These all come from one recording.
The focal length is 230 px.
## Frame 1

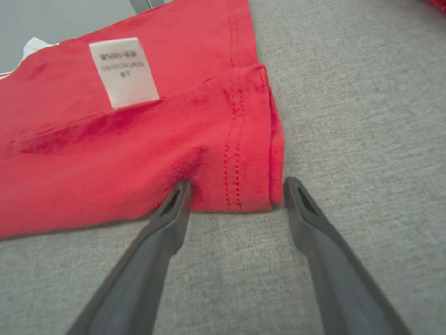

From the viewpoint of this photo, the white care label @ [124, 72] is 11.4 cm away.
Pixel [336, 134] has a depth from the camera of 11.0 cm.
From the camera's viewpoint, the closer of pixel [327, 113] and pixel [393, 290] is pixel [393, 290].
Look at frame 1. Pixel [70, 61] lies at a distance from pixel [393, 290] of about 30.1 cm.
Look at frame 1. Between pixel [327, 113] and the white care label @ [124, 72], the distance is 10.5 cm.
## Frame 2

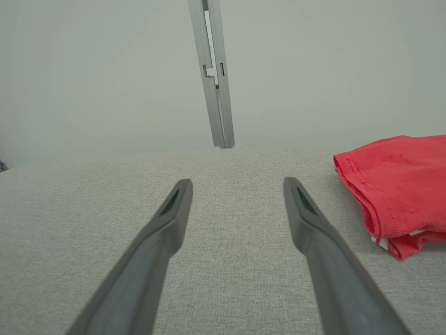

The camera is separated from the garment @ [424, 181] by 21.7 cm.
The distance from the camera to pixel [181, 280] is 22.3 cm.
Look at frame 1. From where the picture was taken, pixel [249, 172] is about 9.9 cm away.
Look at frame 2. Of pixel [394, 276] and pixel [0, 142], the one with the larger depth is pixel [0, 142].
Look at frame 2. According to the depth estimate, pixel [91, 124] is 83.3 cm from the camera.
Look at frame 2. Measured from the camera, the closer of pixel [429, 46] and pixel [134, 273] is pixel [134, 273].
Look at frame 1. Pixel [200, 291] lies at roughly 9.4 cm from the camera.
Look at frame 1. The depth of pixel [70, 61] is 23.0 cm.
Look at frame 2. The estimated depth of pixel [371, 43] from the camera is 57.5 cm.
